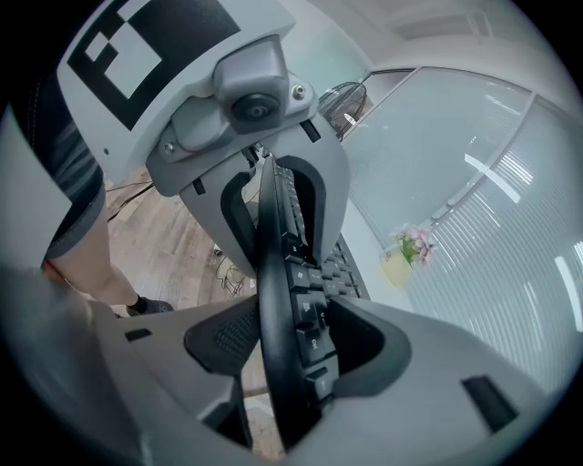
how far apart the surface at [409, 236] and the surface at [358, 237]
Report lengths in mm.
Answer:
175 mm.
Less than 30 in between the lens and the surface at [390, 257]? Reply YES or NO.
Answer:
YES.
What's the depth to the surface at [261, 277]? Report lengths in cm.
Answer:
8.9 cm.
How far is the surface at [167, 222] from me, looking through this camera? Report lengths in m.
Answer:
0.689 m.
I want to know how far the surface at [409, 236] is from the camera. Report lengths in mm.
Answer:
311 mm.
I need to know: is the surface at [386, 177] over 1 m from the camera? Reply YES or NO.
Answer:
NO.
